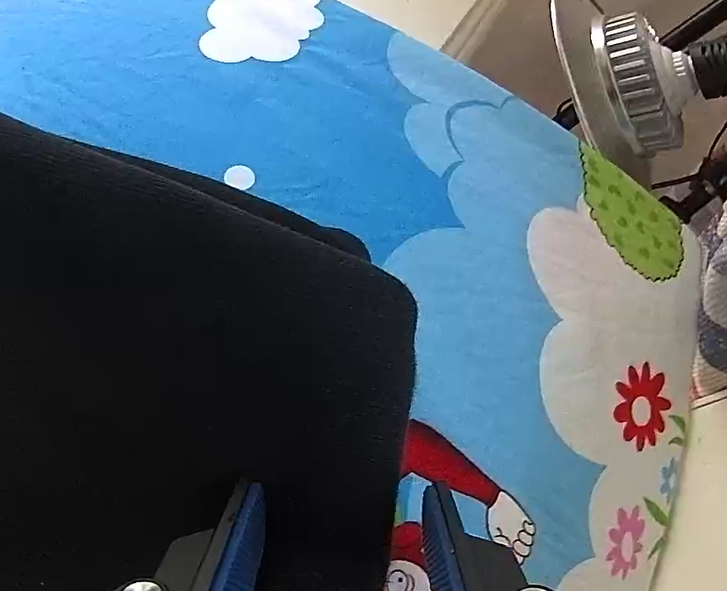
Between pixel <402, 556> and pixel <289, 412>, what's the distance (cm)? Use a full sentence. In the real scene, pixel <402, 556> and pixel <289, 412> are separated by 9.3 cm, point to point.
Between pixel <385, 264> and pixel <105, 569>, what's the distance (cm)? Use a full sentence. In the real scene, pixel <385, 264> and pixel <105, 569> are separated by 15.3 cm, point to point.
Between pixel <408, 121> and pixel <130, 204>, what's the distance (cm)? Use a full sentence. In the real scene, pixel <408, 121> and pixel <130, 204> are separated by 17.2 cm, point to point.
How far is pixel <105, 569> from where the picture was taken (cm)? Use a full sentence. In this image, the depth of pixel <105, 569> is roughly 9.1 cm.
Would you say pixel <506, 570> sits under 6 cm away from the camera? No
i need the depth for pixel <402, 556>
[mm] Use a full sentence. The depth of pixel <402, 556> is 167 mm.
